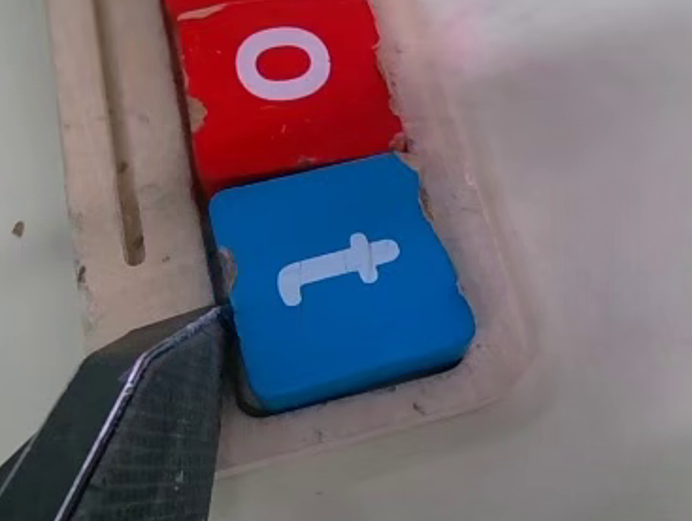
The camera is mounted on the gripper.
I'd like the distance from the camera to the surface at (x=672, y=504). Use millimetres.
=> 98 mm
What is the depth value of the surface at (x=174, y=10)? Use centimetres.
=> 12.1 cm
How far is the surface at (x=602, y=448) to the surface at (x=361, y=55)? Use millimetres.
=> 69 mm
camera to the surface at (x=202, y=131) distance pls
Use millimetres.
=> 110 mm
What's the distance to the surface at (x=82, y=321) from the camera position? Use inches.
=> 4.3 in
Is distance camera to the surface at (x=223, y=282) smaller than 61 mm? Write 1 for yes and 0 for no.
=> 0
